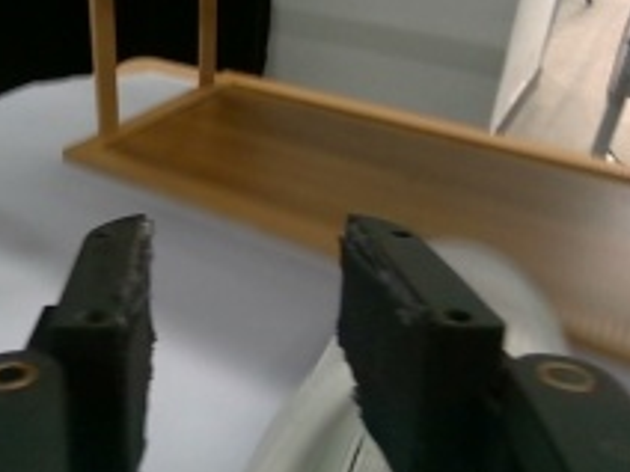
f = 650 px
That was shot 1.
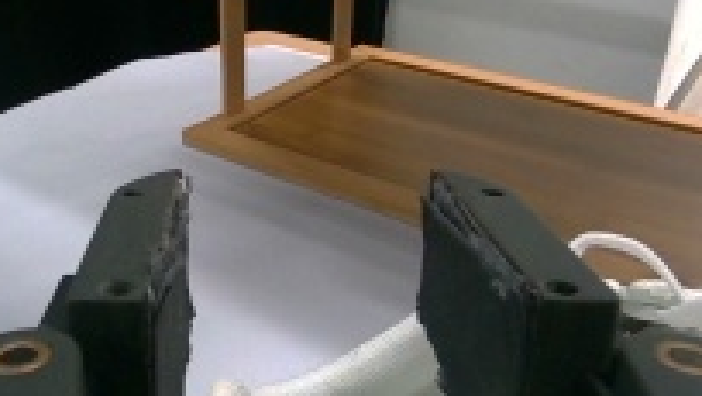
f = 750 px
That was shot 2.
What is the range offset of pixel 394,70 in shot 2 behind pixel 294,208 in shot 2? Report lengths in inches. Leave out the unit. 7.1
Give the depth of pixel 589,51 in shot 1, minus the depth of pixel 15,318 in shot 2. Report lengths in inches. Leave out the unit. 105.1
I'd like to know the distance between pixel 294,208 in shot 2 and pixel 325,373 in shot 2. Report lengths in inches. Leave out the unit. 9.5
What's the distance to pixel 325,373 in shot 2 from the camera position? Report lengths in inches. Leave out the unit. 7.8
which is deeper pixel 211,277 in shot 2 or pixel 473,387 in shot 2 pixel 211,277 in shot 2
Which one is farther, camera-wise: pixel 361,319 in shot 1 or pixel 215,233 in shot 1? pixel 215,233 in shot 1
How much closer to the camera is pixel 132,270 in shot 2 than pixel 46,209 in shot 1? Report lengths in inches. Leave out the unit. 13.5
